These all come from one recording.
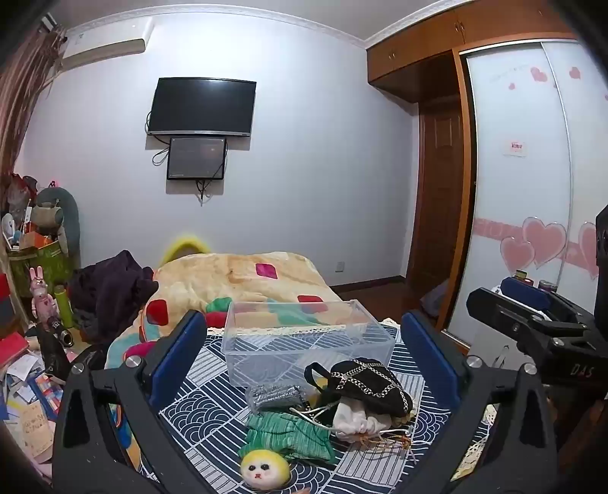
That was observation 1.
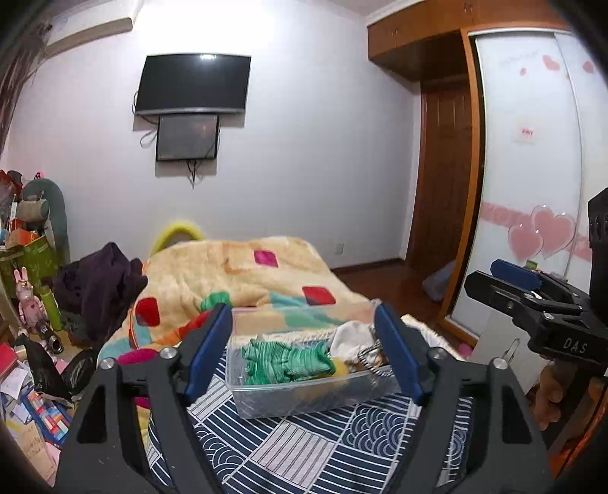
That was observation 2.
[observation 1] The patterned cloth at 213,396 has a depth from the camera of 262 millimetres.
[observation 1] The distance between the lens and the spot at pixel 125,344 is 475 millimetres.
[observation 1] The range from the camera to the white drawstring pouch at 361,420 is 200 millimetres.
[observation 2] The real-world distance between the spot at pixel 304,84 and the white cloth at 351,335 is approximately 1743 millimetres.
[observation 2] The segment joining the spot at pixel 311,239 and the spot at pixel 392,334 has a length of 1773 millimetres.
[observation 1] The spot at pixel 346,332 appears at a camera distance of 466 millimetres.
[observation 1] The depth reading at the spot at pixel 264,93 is 1462 millimetres.
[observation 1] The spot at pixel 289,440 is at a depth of 183 millimetres.
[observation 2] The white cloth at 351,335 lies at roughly 295 millimetres from the camera.
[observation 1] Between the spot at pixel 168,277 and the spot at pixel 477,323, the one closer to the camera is the spot at pixel 168,277.
